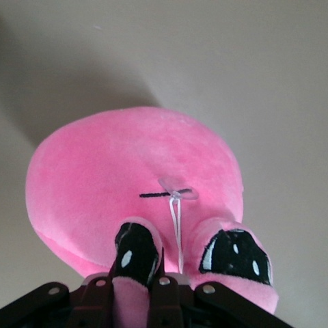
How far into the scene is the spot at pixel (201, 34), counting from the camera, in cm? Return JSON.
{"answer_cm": 38.7}
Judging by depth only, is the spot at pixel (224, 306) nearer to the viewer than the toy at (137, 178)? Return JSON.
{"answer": true}
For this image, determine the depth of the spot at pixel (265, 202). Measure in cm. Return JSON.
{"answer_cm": 48.9}
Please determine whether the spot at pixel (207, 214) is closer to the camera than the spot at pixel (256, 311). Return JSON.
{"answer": false}
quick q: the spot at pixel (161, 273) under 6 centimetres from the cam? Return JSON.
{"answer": false}
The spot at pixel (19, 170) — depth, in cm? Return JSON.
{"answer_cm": 40.1}
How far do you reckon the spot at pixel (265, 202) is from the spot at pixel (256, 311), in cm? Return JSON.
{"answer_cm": 42.3}
